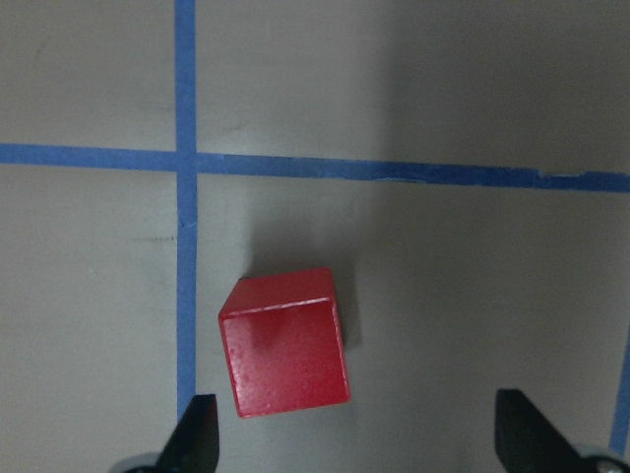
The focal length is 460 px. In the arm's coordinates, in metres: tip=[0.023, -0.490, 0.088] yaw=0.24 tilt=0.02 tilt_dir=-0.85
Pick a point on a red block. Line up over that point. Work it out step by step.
Red block: pixel (279, 320)
Where the gripper would land: (347, 366)
Offset right in the image ≈ -0.028 m
Offset up in the image ≈ 0.020 m
Image right, in the arm's axes = (cos(yaw), sin(yaw)) = (cos(0.24), sin(0.24)) = (0.971, 0.238)
Image up, in the arm's axes = (-sin(yaw), cos(yaw)) = (-0.238, 0.971)
Move = offset right · image right + offset up · image up = -0.028 · (0.971, 0.238) + 0.020 · (-0.238, 0.971) = (-0.032, 0.013) m
Target = tip + move = (0.023, -0.490) + (-0.032, 0.013) = (-0.009, -0.477) m
Distance to move = √((-0.032)² + 0.013²) = 0.035 m
Already lined up (within 0.02 m)? 0.035 ≥ 0.02, so no
